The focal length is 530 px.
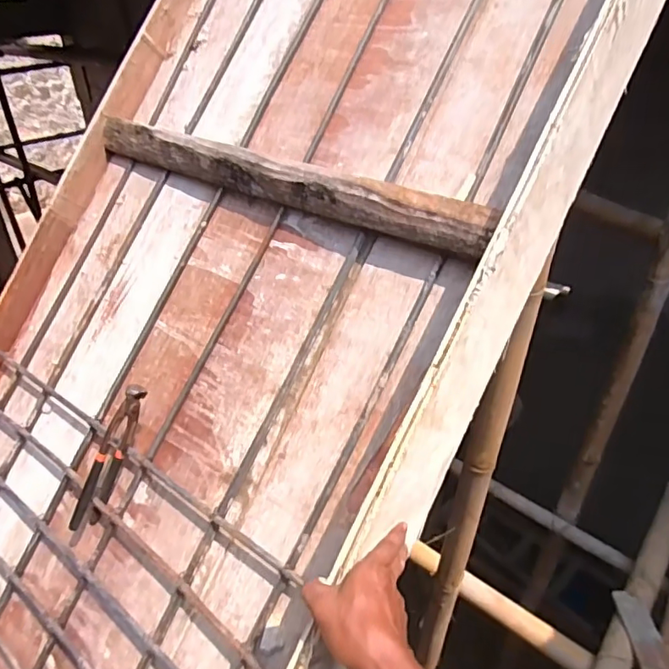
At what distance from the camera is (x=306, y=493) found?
2.159ft

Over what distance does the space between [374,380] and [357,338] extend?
63 mm

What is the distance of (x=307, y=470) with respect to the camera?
665 millimetres

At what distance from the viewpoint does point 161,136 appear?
3.047 feet

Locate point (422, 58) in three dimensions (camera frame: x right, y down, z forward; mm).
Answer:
(130, -409, 793)

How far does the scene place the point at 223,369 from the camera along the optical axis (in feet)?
2.551

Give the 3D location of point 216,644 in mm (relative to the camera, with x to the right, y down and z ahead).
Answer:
(-142, 373, 645)

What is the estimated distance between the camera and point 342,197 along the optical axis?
0.709 metres

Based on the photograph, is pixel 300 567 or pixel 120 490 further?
pixel 120 490

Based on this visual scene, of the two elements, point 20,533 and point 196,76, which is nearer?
point 20,533

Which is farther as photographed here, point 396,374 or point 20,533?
point 20,533

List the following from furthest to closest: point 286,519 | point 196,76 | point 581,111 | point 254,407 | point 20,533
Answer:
point 196,76
point 20,533
point 254,407
point 286,519
point 581,111

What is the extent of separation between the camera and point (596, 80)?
58.3cm

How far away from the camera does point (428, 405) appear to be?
512 millimetres

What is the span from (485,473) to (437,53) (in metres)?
0.951

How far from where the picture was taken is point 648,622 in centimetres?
150.2

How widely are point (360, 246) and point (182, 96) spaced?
0.564m

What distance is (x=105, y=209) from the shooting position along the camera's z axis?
39.94 inches

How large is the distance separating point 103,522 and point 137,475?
9.5 cm

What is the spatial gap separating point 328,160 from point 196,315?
31.4cm

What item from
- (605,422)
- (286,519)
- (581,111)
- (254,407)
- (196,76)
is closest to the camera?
(581,111)

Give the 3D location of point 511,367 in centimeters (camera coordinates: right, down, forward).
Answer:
(37.7, 6.9, 113.5)

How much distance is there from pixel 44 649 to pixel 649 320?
1.575m
